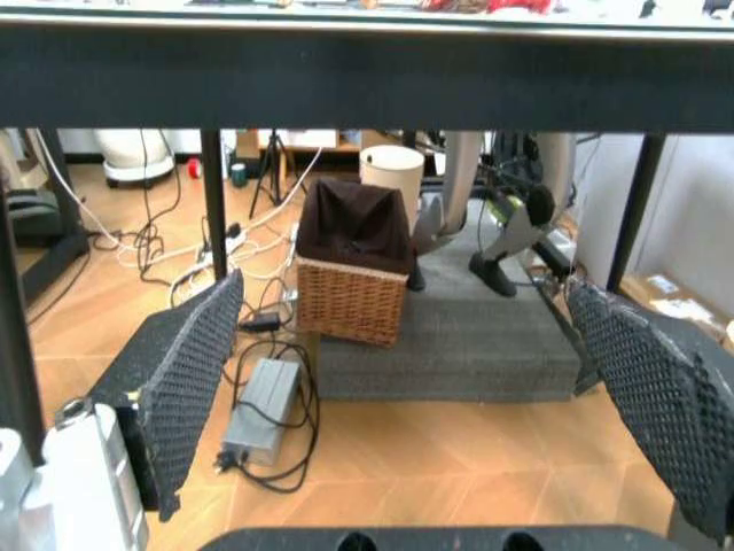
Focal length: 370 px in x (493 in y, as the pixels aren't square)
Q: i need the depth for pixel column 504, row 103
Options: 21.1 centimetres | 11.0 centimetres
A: 21.1 centimetres
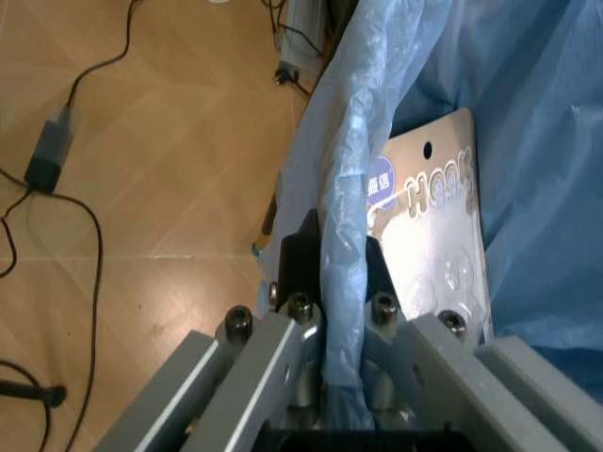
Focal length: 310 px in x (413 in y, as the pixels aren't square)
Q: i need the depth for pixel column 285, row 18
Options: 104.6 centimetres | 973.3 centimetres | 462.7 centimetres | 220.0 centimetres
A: 104.6 centimetres
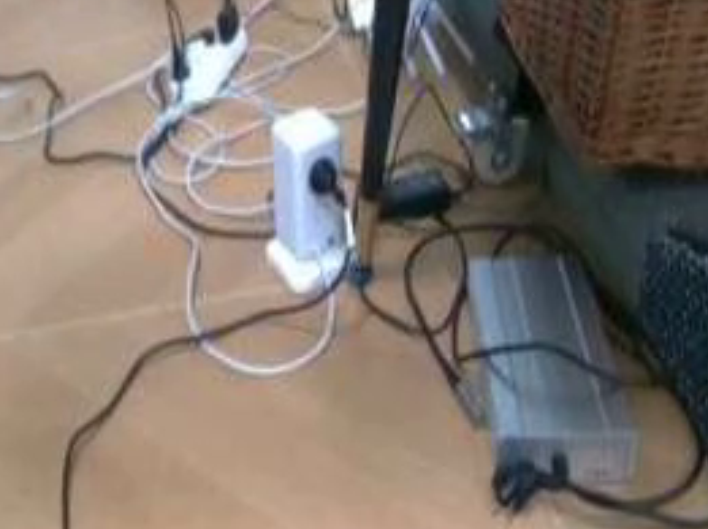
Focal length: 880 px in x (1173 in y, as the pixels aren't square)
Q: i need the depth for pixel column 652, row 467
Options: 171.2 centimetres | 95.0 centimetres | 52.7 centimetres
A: 95.0 centimetres
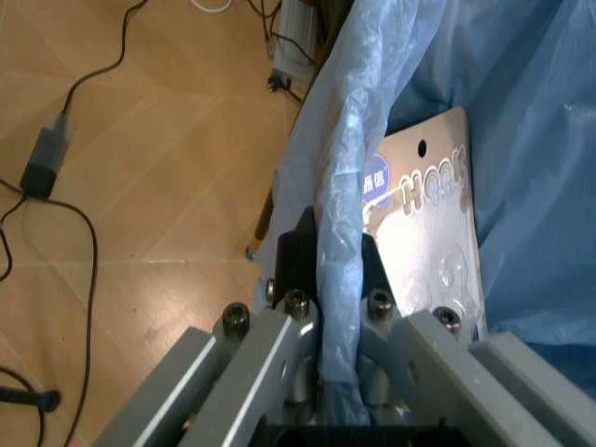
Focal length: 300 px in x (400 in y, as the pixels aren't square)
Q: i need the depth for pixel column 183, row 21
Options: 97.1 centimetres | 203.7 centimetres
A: 97.1 centimetres
